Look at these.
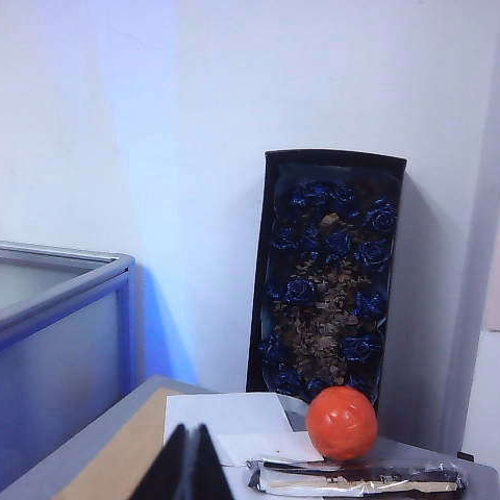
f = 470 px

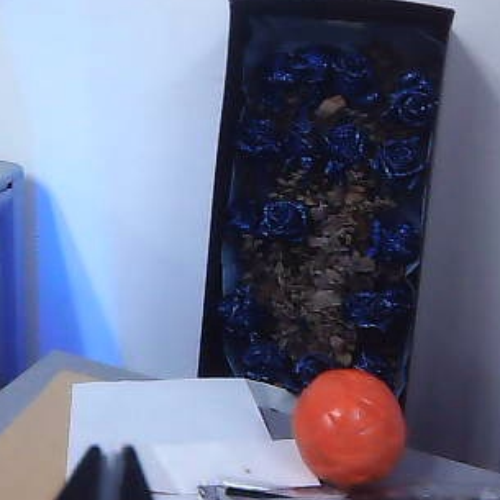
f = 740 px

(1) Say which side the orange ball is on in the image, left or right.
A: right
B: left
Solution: A
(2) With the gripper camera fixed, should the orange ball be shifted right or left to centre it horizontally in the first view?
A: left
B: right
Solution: A
